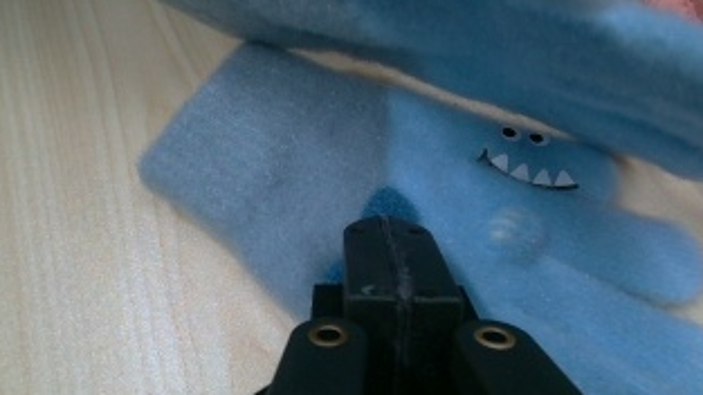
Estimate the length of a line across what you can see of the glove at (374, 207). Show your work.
Actual span ~ 13.7 cm
Edges: (161, 138), (667, 304)
Span in pixels = sqrt((667 - 161)**2 + (304 - 138)**2) = 533 px
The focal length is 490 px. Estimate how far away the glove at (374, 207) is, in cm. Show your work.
Distance from the camera = focal length * actual span / span in pixels = 490 * 13.7 / 533 = 12.6 cm
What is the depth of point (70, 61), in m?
0.17
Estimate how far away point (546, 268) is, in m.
0.10
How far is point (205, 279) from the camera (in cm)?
12.3
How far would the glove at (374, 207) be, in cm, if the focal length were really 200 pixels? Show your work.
Distance from the camera = focal length * actual span / span in pixels = 200 * 13.7 / 533 = 5.1 cm
